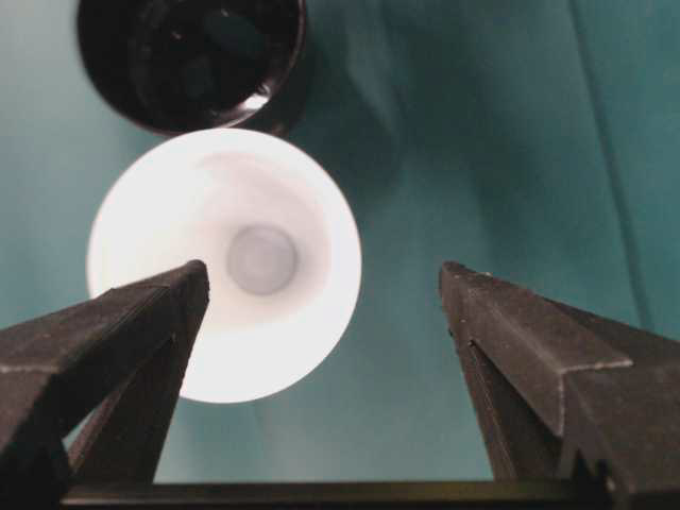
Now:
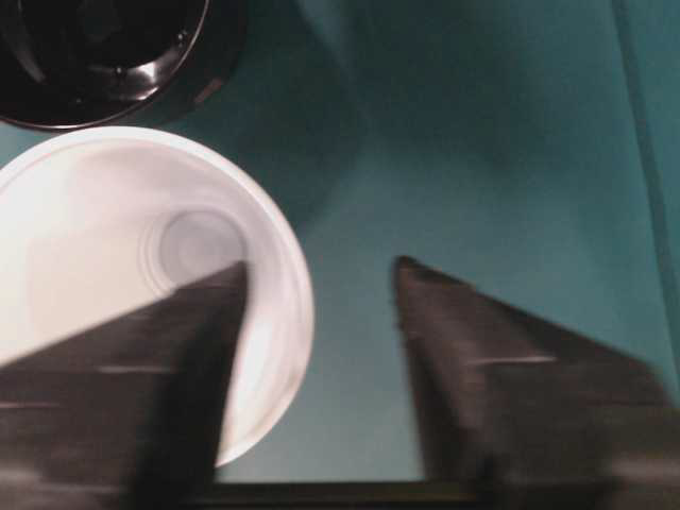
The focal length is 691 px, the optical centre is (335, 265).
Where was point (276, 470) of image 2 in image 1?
[310, 452]
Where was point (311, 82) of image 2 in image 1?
[356, 132]
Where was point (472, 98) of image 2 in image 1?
[480, 149]
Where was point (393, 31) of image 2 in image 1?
[420, 97]
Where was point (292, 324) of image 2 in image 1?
[340, 287]
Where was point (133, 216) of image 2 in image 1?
[214, 223]
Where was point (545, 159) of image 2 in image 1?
[537, 198]
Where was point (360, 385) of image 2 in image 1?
[385, 379]
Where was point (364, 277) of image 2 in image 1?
[391, 287]
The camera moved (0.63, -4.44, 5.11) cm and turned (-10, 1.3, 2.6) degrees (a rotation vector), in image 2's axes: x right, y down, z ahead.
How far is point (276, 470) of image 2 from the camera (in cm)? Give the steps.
In image 1: (310, 452)
Lens distortion: small
With the camera's turn undone = (310, 452) rotated by (10, -1.3, -2.6) degrees = (301, 329)
Shift in y = 329 - 470 = -141 px
Pixels from centre = 329 - 265 = 64 px
Depth = (focal length * move down - pixels from centre * move ahead) / shift = (691 * (-4.44) - 64 * 5.11) / (-141) = (-3068.04 - 327.04) / (-141) = -3395.08 / (-141) = 24.1 cm
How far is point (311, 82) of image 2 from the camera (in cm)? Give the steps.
In image 1: (356, 132)
Lens distortion: small
With the camera's turn undone = (356, 132) rotated by (10, -1.3, -2.6) degrees = (332, 1)
Shift in y = 1 - 82 = -81 px
Pixels from centre = 1 - 265 = -264 px
Depth = (focal length * move down - pixels from centre * move ahead) / shift = (691 * (-4.44) - (-264) * 5.11) / (-81) = (-3068.04 - (-1349.04)) / (-81) = -1719 / (-81) = 21.2 cm
